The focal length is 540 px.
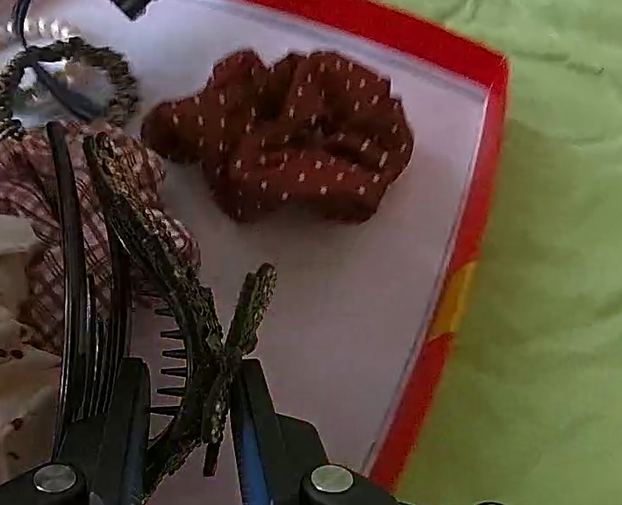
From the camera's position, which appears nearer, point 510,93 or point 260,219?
point 260,219

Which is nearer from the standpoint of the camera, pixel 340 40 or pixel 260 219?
pixel 260 219

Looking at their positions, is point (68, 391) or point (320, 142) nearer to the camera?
point (68, 391)

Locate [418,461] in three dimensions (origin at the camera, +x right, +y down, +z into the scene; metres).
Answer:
(0.036, 0.065, 0.159)

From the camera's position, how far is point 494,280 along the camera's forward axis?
195mm

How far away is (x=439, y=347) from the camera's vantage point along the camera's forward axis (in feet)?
0.502

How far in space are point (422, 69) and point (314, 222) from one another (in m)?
0.104

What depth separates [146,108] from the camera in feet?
0.686

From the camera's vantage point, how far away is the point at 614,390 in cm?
17.5

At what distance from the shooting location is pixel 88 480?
0.245 feet

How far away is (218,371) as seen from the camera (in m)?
0.106

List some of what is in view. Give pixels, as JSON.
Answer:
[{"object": "leopard bracelet", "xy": [67, 87]}]

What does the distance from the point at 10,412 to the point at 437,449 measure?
0.412ft

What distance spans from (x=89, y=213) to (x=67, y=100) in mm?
84

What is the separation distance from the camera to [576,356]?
0.596ft

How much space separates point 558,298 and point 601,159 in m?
0.088

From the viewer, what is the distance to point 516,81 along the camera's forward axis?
257mm

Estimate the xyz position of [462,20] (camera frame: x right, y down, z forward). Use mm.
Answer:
(92, -128, 279)
